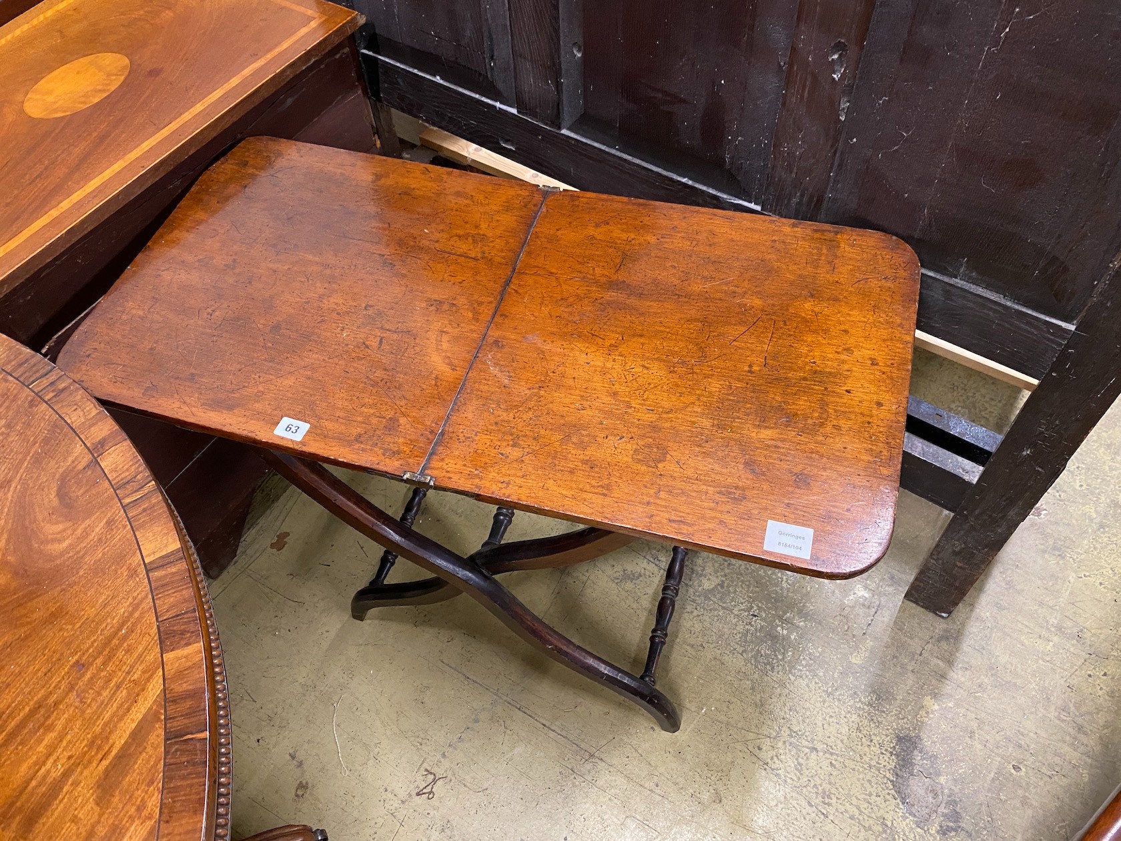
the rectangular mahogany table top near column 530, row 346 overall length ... 0.8 metres
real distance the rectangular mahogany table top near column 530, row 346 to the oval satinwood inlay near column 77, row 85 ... 0.7 metres
